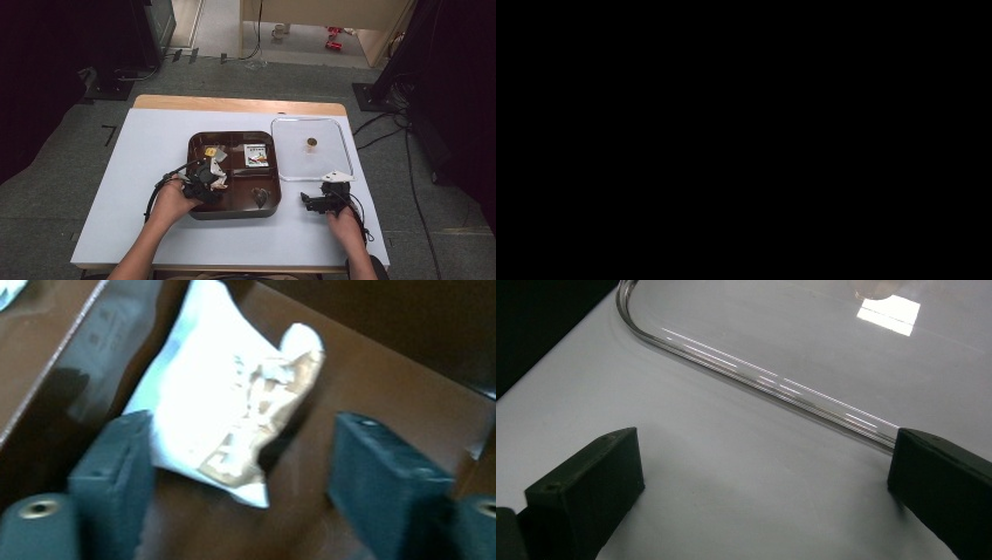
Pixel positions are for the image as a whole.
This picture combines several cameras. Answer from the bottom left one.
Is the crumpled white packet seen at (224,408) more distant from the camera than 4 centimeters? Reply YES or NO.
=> YES
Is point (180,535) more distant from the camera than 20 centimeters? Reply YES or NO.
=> NO
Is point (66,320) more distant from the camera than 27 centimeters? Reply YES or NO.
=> NO
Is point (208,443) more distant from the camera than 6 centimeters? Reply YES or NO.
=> YES
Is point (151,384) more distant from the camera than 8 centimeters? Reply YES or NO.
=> YES
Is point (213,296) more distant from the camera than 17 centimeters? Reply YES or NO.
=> NO
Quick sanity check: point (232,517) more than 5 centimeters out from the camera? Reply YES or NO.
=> YES
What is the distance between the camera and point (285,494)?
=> 11.2 centimeters
